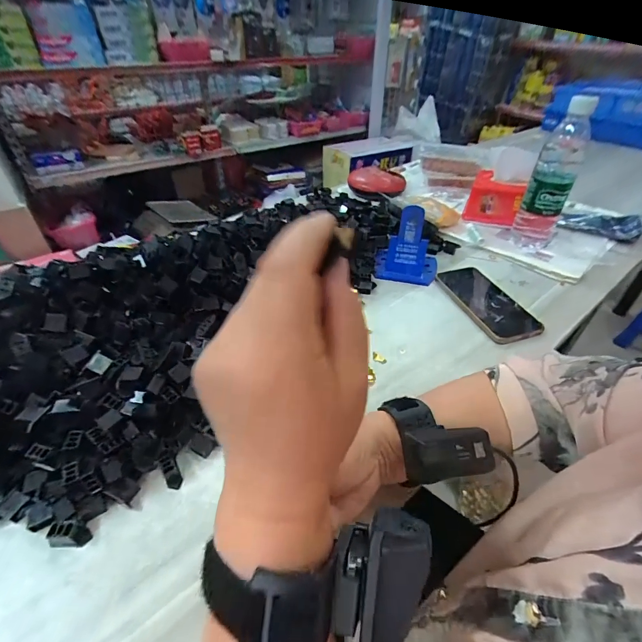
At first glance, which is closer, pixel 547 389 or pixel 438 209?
pixel 547 389

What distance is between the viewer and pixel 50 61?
1.324 meters

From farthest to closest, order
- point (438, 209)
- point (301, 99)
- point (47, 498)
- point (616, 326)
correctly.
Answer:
point (301, 99) > point (616, 326) > point (438, 209) > point (47, 498)

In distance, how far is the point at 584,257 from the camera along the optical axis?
0.586 metres

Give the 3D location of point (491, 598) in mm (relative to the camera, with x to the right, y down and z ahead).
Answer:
(112, 182, 232)

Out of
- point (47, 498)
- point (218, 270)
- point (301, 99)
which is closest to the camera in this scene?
point (47, 498)

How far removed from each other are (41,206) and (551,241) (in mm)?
2052

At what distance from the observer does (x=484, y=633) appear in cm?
21.6

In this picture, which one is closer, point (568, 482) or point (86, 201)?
point (568, 482)

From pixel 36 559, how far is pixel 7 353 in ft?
0.582

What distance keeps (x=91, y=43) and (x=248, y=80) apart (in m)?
1.161

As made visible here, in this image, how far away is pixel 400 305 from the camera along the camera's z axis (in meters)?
0.511

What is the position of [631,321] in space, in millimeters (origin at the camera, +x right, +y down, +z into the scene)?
(1222, 1, 1386)

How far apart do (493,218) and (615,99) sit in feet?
2.385

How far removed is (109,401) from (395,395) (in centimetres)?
29.0

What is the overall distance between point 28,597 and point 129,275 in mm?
293

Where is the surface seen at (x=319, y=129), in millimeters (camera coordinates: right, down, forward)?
(-9, -1009, 1850)

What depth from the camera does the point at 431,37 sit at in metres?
1.439

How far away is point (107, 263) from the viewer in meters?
0.403

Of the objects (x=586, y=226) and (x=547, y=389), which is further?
(x=586, y=226)

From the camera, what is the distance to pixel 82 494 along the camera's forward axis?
28.7 cm

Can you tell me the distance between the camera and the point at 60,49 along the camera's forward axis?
127.4cm

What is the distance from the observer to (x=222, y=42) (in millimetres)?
1567
